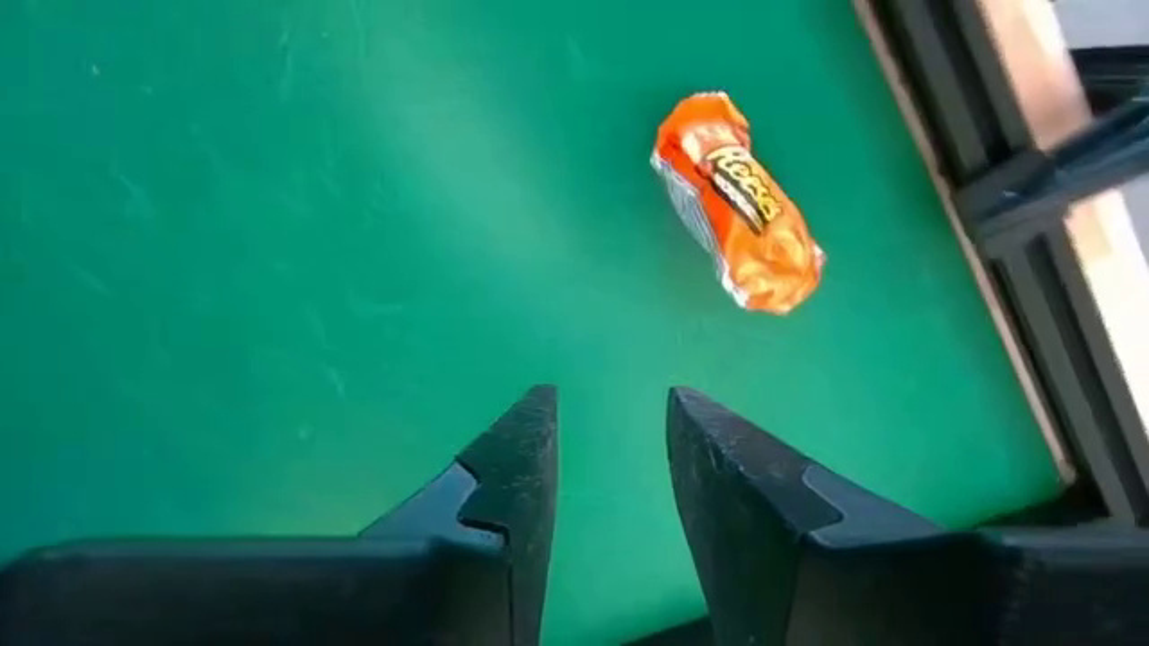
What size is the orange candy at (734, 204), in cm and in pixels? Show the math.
Actual span ≈ 7.6 cm
Edge pixels: (677, 105), (792, 306)
Span in the image = √((792 - 677)² + (306 - 105)²) = 232 px
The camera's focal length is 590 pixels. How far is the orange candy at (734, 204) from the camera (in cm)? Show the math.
Distance from the camera = focal length × actual span / span in the image = 590 × 7.6 / 232 = 19.3 cm
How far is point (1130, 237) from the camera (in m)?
0.196
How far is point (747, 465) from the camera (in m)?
0.073
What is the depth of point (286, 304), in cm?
24.4
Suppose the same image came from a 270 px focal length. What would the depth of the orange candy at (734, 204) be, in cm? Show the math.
Distance from the camera = focal length × actual span / span in the image = 270 × 7.6 / 232 = 8.8 cm
